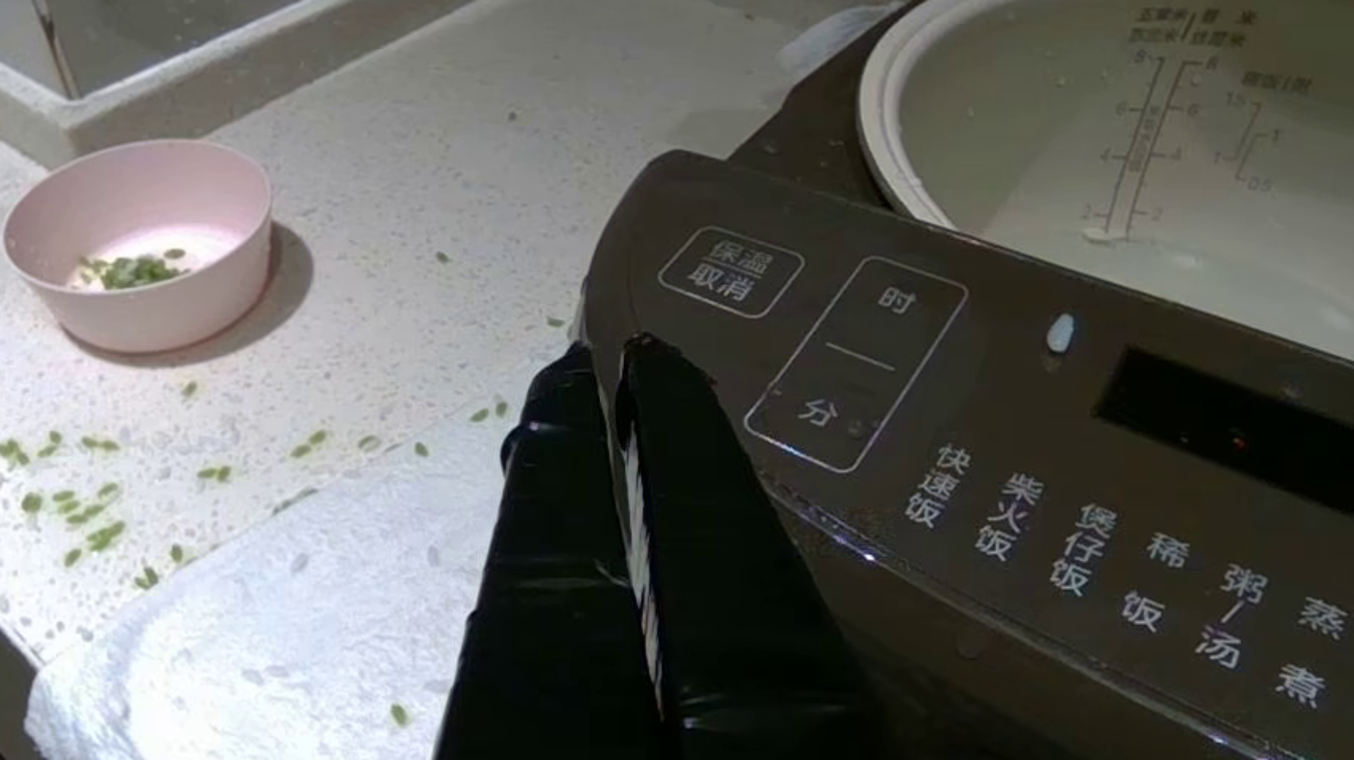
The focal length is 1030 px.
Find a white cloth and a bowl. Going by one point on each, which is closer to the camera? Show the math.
White cloth: pixel (210, 717), depth ≈ 32.8 cm
Bowl: pixel (161, 197), depth ≈ 50.5 cm
Depths: 32.8 < 50.5
Closer to the camera: white cloth
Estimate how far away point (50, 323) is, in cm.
47.5
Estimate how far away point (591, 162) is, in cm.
55.8
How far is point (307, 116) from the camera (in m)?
0.601
